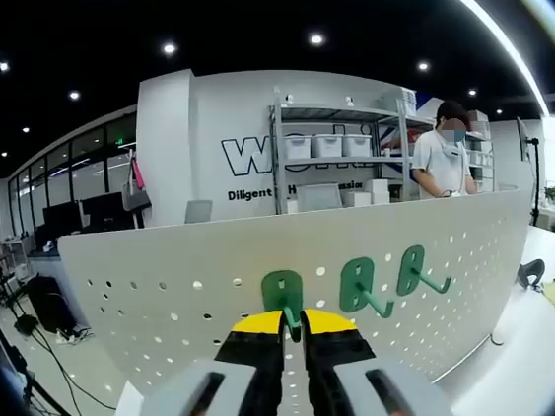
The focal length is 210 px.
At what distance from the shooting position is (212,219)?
2.541m

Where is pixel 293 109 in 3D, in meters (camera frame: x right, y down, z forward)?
(0.150, -0.999, 1.954)

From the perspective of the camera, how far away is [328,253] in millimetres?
123

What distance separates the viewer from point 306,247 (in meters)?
0.121

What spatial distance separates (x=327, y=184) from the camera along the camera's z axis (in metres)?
2.084

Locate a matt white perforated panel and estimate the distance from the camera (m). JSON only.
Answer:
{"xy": [166, 267], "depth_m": 0.113}

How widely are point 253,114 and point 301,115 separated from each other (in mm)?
620

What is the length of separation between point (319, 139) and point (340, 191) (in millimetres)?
911

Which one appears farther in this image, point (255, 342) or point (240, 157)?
point (240, 157)

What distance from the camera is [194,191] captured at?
233.2 centimetres

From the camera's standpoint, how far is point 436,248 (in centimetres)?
13.6

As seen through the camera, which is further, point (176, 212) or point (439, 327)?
point (176, 212)

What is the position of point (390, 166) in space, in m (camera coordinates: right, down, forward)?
(1.640, -0.621, 2.672)

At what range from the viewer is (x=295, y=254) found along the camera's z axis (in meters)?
0.121

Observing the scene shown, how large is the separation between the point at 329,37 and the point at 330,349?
114.76 inches

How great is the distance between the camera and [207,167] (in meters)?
2.430

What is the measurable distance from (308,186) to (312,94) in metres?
1.380

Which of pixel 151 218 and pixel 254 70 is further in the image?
pixel 254 70
